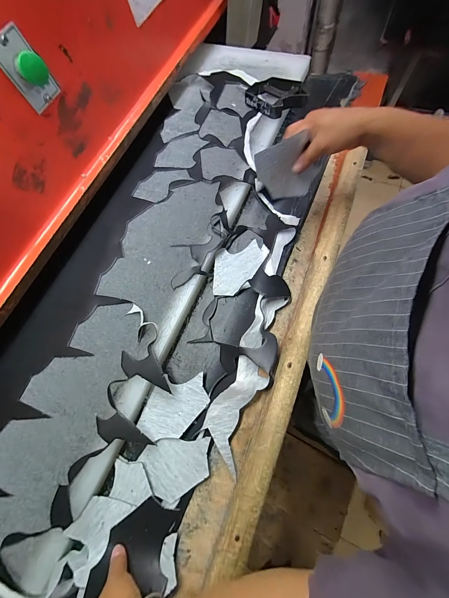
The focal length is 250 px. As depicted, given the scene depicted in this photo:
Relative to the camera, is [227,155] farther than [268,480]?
Yes

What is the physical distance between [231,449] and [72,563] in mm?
272

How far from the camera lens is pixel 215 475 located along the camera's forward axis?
409 mm

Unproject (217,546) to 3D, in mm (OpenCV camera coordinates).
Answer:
(-9, 332, 369)

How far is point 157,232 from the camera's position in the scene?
527 millimetres

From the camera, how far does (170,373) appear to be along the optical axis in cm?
47.7

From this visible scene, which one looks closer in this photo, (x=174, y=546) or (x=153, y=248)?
(x=174, y=546)

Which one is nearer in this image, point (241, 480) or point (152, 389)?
point (241, 480)

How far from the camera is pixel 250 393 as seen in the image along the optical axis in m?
0.41

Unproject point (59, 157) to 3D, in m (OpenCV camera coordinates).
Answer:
(-0.307, -0.267, 0.449)

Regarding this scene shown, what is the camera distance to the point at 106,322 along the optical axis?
19.02 inches

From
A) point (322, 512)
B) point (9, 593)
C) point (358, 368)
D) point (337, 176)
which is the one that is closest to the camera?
point (358, 368)

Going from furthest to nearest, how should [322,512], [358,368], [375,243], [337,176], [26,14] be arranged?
1. [322,512]
2. [337,176]
3. [26,14]
4. [375,243]
5. [358,368]

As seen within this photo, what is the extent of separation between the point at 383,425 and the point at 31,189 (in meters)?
0.58

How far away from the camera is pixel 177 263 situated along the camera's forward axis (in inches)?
19.81

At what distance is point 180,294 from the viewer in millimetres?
482

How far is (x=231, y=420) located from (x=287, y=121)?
2.400 ft

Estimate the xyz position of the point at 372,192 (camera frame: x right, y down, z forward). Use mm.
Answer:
(1051, -770, 1700)

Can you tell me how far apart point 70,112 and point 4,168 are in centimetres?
16.0

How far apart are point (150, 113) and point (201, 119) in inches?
5.18

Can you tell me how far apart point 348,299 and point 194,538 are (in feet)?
1.34

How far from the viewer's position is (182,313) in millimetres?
477

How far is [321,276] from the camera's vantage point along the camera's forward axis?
0.44m
